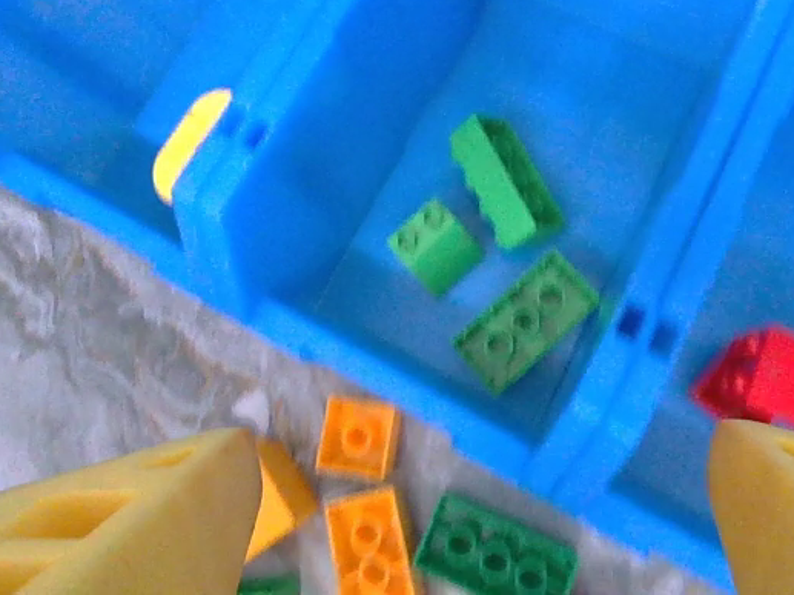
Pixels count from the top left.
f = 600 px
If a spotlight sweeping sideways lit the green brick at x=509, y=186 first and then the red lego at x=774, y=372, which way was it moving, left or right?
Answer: right
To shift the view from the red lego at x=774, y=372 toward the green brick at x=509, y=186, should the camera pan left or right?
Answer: left
